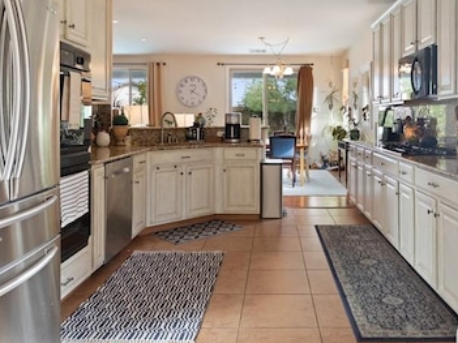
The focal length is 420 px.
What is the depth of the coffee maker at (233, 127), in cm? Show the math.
Edge pixels: (233, 112), (232, 142)
Physical span ≈ 37.6 cm
Span in the image = √((233 - 232)² + (142 - 112)²) = 30 px
Depth = focal length · physical span / span in the image = 420 · 37.6 / 30 = 526.4 cm
